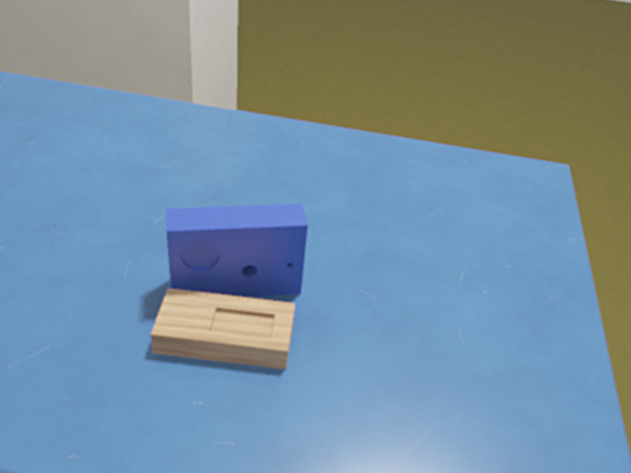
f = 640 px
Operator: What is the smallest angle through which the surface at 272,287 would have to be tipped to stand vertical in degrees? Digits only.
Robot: 0
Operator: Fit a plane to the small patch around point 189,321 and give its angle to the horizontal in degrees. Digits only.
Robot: 0
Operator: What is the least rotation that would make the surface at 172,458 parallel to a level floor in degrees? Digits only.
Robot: 0
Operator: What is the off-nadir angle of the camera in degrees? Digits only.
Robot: 53
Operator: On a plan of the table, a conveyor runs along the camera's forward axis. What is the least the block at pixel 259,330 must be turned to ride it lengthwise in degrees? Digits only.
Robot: 90
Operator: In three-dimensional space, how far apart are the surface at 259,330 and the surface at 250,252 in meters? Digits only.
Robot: 0.064
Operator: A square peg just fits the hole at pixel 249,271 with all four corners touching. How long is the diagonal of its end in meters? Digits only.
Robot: 0.013
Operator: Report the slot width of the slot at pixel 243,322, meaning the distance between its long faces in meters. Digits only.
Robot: 0.026
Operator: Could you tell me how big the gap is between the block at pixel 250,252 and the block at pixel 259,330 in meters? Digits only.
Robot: 0.006
